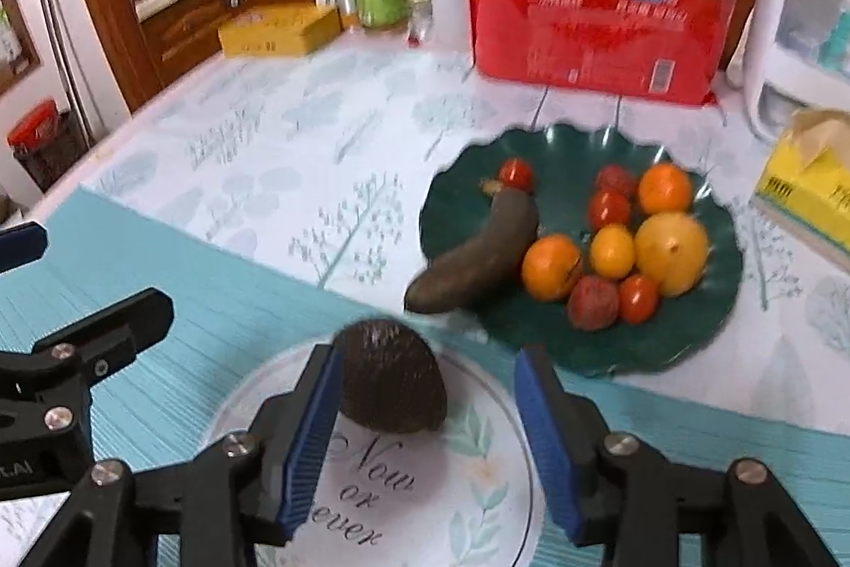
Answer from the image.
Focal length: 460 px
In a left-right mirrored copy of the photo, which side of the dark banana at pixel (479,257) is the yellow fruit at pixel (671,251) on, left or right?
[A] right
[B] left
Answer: [B]
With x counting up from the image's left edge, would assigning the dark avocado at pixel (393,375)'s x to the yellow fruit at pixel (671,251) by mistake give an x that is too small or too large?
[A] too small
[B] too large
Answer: [A]
